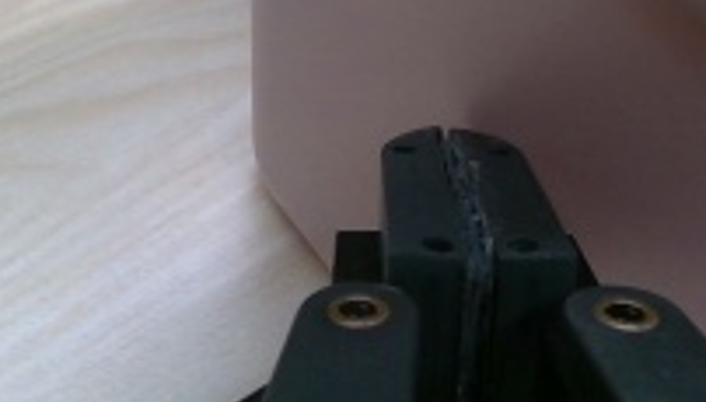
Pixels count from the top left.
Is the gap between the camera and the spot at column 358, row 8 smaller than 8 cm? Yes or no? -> No.
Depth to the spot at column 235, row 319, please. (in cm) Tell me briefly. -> About 17.4 cm from the camera.
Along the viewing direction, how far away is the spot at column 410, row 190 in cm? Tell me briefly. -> 9.2 cm, roughly.
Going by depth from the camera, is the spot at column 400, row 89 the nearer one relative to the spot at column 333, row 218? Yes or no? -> Yes.
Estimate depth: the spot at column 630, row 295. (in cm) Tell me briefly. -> Around 7.6 cm.
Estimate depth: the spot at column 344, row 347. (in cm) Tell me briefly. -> That's 7.0 cm.
